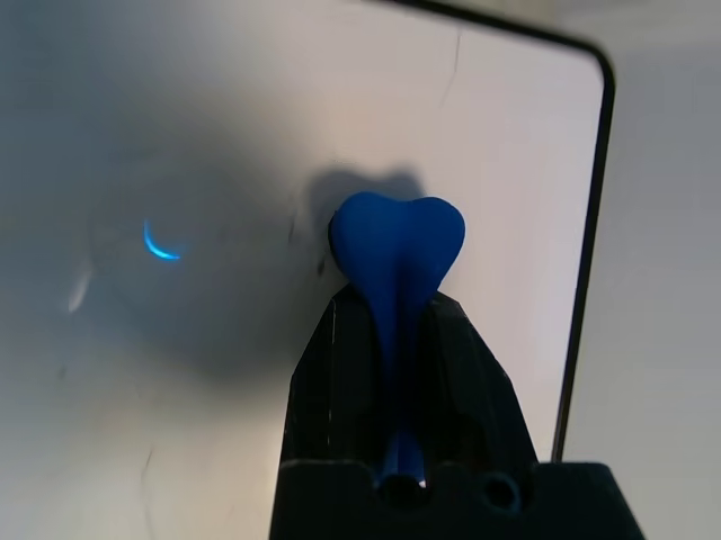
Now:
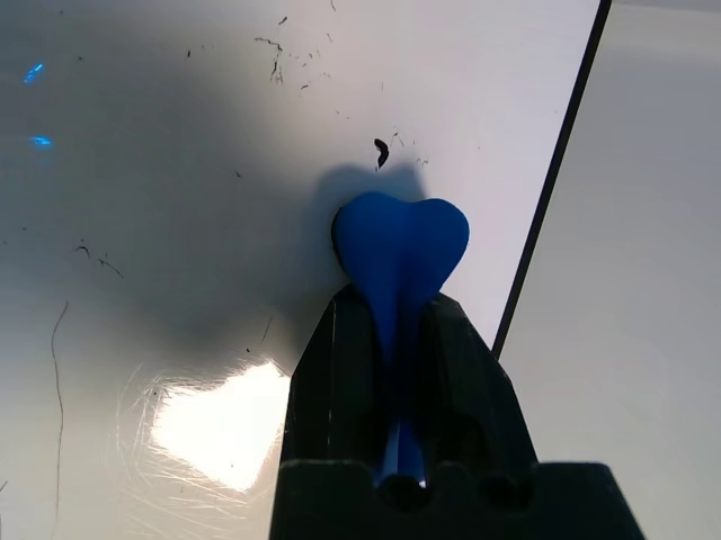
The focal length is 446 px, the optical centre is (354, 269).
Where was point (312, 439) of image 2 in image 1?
on the gripper
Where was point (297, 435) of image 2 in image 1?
on the gripper
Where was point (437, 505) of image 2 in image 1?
on the gripper
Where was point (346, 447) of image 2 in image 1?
on the gripper
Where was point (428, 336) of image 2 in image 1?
on the gripper
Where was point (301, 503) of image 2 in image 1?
on the gripper
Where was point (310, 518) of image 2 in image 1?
on the gripper
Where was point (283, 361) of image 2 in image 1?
hidden
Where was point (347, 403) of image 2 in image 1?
on the gripper
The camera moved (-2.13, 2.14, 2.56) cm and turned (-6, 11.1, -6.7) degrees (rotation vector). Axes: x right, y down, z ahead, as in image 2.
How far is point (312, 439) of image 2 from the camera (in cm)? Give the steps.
In image 1: it moves with the camera, so can't triangulate
Depth by eye ≈ 7.8 cm
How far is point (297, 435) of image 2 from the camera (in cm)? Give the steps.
In image 1: it moves with the camera, so can't triangulate
Depth by eye ≈ 7.9 cm
